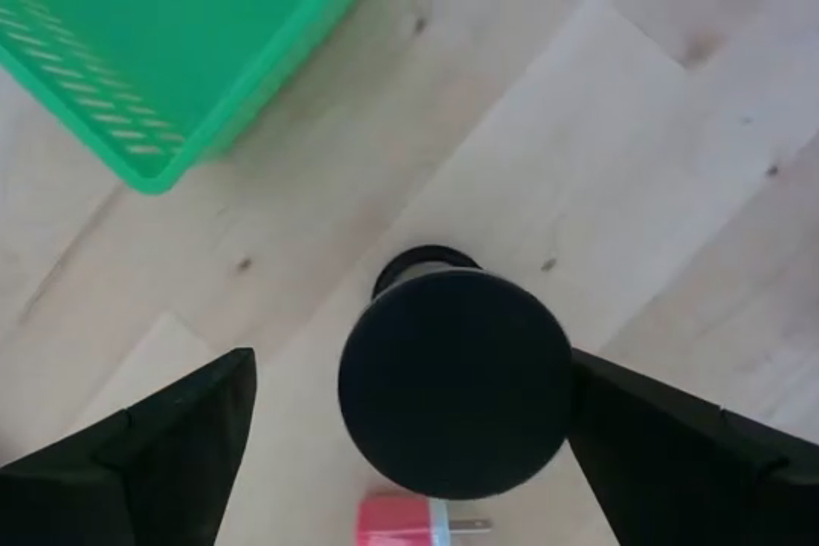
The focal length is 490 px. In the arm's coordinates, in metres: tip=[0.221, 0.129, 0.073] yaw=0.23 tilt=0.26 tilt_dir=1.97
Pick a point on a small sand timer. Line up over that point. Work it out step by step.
Small sand timer: at (455, 378)
Going straight down, the gripper lands at: (401, 364)
Error right in the image ≈ 0.009 m
Error up in the image ≈ 0.003 m
Image right, in the arm's axes = (cos(yaw), sin(yaw)) = (cos(0.23), sin(0.23)) = (0.974, 0.228)
Image up, in the arm's axes = (-sin(yaw), cos(yaw)) = (-0.228, 0.974)
Move = error right * image right + error up * image up = 0.009 * (0.974, 0.228) + 0.003 * (-0.228, 0.974) = (0.008, 0.005) m
Target = tip + move = (0.221, 0.129) + (0.008, 0.005) = (0.229, 0.134) m
Distance to move = sqrt(0.008^2 + 0.005^2) = 0.009 m
Lined up already (within 0.02 m)? 0.009 < 0.02, so yes
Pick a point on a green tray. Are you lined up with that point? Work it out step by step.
Green tray: at (140, 76)
Going straight down, the gripper lands at: (401, 364)
Error right in the image ≈ -0.096 m
Error up in the image ≈ 0.089 m
Image right, in the arm's axes = (cos(yaw), sin(yaw)) = (cos(0.23), sin(0.23)) = (0.974, 0.228)
Image up, in the arm's axes = (-sin(yaw), cos(yaw)) = (-0.228, 0.974)
Move = error right * image right + error up * image up = -0.096 * (0.974, 0.228) + 0.089 * (-0.228, 0.974) = (-0.114, 0.065) m
Target = tip + move = (0.221, 0.129) + (-0.114, 0.065) = (0.107, 0.194) m
Distance to move = sqrt((-0.114)^2 + 0.065^2) = 0.131 m
Lined up (within 0.02 m)? 0.131 >= 0.02, so no
